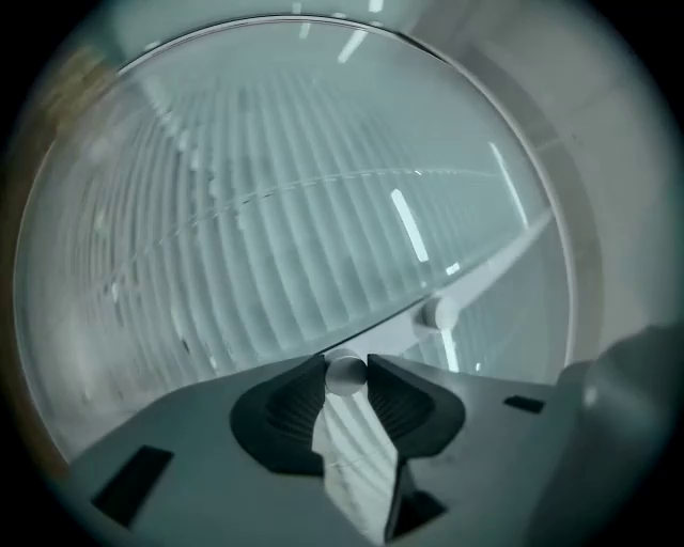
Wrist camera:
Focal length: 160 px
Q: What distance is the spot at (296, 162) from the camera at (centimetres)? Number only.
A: 15.4
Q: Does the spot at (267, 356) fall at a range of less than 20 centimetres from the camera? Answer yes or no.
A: Yes
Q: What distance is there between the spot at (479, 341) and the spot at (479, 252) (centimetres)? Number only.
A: 15.0
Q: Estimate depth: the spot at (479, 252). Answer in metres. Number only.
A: 0.227
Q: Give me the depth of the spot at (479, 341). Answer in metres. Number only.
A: 0.208
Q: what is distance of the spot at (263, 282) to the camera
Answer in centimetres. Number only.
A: 13.4
